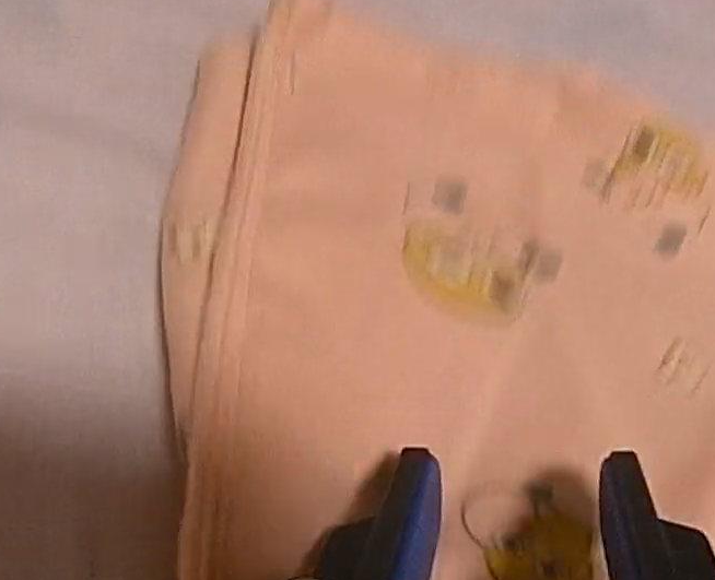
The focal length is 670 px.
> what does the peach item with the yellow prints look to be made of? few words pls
soft woven or knit fabric
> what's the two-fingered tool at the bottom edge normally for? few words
gripping and picking things up
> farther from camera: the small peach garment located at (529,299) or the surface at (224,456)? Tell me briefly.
The small peach garment located at (529,299), I'd say.
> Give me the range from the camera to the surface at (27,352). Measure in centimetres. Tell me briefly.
Roughly 12.9 centimetres from the viewpoint.
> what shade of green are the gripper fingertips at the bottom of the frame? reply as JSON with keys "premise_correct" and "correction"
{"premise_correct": false, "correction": "the gripper fingertips are black and blue, not green"}
